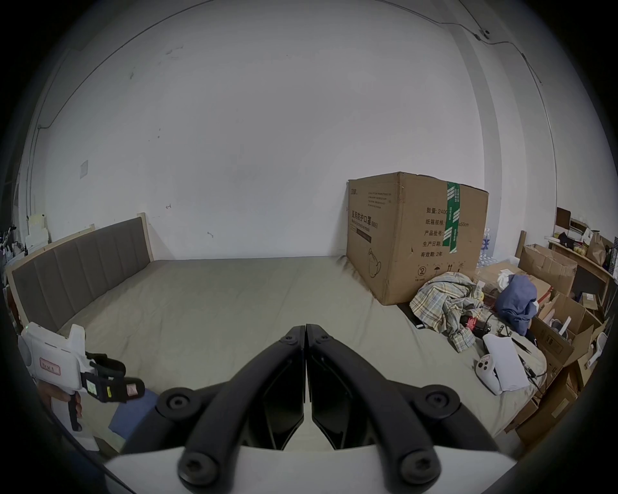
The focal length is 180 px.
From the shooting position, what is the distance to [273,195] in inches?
42.82

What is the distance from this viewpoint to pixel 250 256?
1186mm

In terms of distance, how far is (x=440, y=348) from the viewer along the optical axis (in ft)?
1.323

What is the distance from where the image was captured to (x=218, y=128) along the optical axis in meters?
0.923

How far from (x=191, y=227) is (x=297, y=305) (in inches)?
37.42

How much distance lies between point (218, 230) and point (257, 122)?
2.452ft

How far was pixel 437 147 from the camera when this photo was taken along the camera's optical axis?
40.57 inches

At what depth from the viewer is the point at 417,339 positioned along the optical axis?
1.507 ft

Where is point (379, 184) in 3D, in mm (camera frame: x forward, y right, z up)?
(675, 282, 256)

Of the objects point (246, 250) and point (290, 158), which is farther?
point (246, 250)

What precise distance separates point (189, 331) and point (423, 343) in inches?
29.54

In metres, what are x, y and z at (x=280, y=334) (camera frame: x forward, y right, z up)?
(0.518, -0.089, -0.269)

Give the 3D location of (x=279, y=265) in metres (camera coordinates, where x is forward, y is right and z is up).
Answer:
(1.060, -0.176, -0.103)

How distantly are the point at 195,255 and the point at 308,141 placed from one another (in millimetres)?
1091

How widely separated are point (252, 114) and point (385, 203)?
973mm

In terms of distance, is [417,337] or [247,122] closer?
[417,337]

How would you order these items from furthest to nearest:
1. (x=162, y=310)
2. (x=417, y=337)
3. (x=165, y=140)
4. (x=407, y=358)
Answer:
(x=165, y=140)
(x=162, y=310)
(x=417, y=337)
(x=407, y=358)

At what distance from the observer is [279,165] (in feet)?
3.407

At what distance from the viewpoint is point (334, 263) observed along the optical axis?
1.082m

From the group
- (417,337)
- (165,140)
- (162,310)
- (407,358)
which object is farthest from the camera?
(165,140)

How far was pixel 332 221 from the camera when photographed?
116.8 centimetres

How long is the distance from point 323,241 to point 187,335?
0.943m

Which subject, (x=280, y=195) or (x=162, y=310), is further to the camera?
(x=280, y=195)
